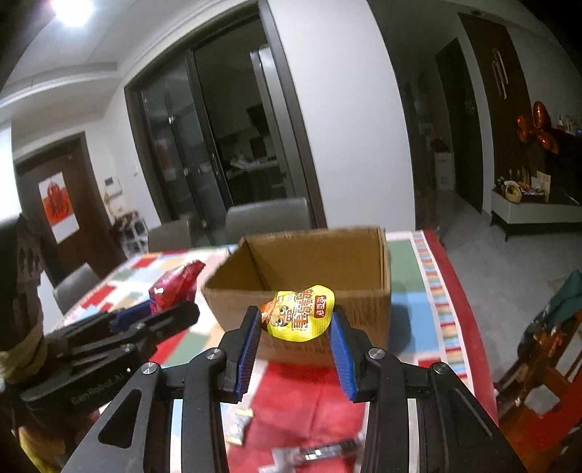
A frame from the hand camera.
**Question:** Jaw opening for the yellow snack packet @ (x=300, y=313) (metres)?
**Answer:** 0.038 metres

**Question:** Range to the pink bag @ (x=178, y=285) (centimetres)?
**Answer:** 14.0 centimetres

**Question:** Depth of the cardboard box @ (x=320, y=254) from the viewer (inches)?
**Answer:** 14.2 inches

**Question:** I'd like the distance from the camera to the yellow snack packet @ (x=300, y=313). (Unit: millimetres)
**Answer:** 113 millimetres

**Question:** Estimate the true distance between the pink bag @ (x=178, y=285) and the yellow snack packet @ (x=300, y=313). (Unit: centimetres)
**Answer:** 8.8 centimetres

